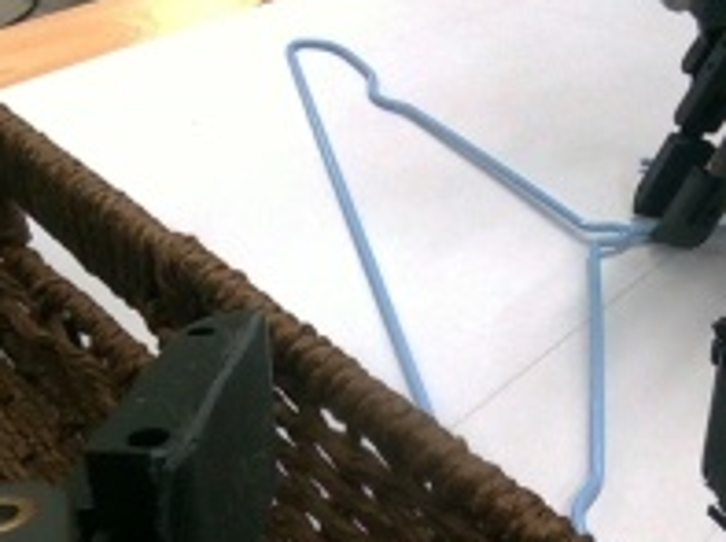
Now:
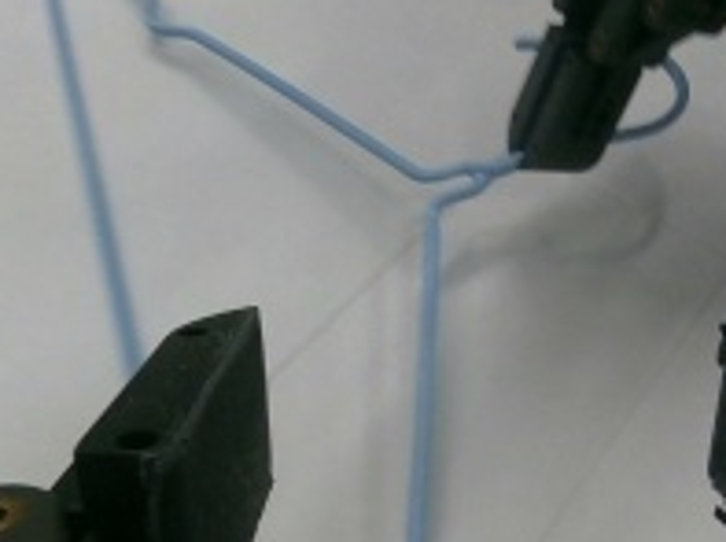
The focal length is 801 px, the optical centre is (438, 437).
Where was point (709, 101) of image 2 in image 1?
out of view
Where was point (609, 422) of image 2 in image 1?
out of view
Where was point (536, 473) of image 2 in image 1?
out of view
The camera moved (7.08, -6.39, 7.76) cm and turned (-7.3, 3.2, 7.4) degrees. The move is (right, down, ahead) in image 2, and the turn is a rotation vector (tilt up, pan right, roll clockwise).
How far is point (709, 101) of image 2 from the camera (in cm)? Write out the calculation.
Same point in image 1: out of view, so can't triangulate
Depth by eye ≈ 32.3 cm
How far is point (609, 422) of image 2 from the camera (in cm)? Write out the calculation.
Same point in image 1: out of view, so can't triangulate
Depth by eye ≈ 23.4 cm
